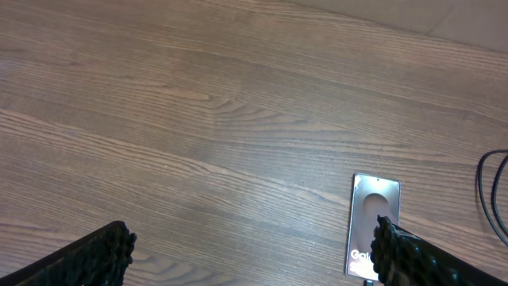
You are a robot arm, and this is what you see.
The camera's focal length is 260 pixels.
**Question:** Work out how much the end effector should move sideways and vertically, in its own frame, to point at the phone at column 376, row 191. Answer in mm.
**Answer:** The gripper should go 205 millimeters right and 190 millimeters down.

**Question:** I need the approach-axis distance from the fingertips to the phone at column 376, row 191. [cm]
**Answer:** Looks like 28.3 centimeters.

